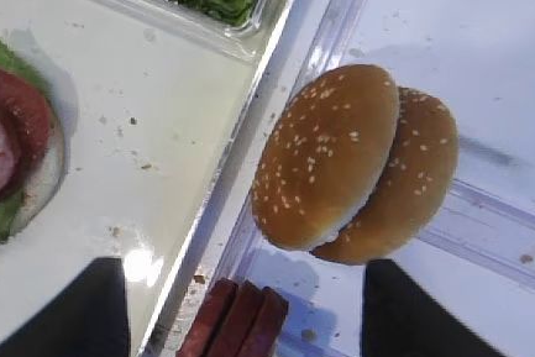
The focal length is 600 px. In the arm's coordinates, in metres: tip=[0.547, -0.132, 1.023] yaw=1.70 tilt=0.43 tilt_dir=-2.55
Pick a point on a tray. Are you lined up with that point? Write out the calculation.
Tray: pixel (152, 85)
Spot straight below the gripper: (303, 225)
Gap right in the image ≈ -0.091 m
Gap up in the image ≈ 0.062 m
Image right, in the arm's axes = (cos(yaw), sin(yaw)) = (cos(1.70), sin(1.70)) = (-0.129, 0.992)
Image up, in the arm's axes = (-sin(yaw), cos(yaw)) = (-0.992, -0.129)
Move = gap right × image right + gap up × image up = -0.091 × (-0.129, 0.992) + 0.062 × (-0.992, -0.129) = (-0.050, -0.098) m
New position = tip + move = (0.547, -0.132) + (-0.050, -0.098) = (0.497, -0.230) m
Distance to move = √((-0.050)² + (-0.098)²) = 0.110 m
Lined up (within 0.02 m)? 0.110 ≥ 0.02, so no
